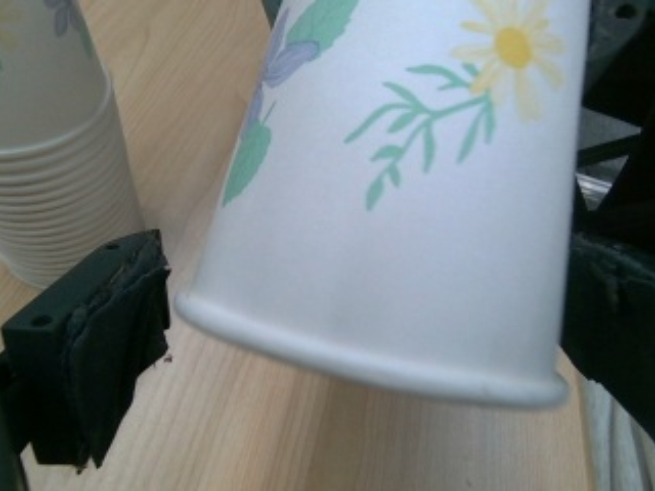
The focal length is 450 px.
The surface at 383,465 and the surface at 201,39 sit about thirty-five centimetres from each other.
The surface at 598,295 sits seven centimetres from the camera.
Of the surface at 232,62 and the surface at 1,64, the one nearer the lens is the surface at 1,64.
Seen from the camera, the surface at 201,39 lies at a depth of thirty-seven centimetres.
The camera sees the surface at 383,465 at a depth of twenty centimetres.
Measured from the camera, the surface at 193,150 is thirty centimetres away.
